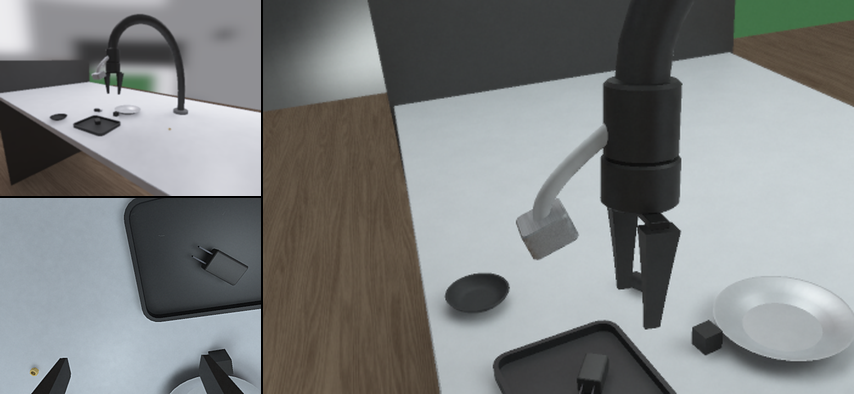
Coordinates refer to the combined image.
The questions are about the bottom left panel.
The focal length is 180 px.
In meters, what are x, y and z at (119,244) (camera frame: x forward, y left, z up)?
(0.233, 0.014, 0.067)

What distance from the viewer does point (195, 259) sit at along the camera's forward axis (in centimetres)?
22.6

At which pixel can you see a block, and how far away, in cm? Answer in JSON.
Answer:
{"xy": [222, 360], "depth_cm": 24.9}

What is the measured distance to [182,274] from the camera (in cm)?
23.4

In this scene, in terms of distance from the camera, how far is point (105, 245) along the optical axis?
0.771 feet

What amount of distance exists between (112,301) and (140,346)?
88 millimetres

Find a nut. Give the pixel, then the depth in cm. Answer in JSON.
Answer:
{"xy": [34, 371], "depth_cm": 31.8}

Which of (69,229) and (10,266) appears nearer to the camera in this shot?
(69,229)

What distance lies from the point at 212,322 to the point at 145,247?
0.142m

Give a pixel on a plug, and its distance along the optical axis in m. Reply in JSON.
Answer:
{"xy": [223, 266], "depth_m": 0.206}

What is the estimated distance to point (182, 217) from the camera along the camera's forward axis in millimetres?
211

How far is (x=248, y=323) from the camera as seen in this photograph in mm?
251

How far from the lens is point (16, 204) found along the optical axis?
230mm

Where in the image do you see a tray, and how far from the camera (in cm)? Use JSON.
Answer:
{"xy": [179, 240], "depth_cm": 22.0}

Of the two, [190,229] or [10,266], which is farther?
[10,266]

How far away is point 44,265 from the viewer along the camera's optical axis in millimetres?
254

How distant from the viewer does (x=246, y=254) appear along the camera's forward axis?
0.218 m

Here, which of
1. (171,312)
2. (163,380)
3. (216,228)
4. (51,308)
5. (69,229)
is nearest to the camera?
(216,228)

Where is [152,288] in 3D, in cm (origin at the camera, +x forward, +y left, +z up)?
(24.5, -3.0, 1.1)

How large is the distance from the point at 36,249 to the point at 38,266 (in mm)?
24

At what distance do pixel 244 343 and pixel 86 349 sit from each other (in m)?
0.243
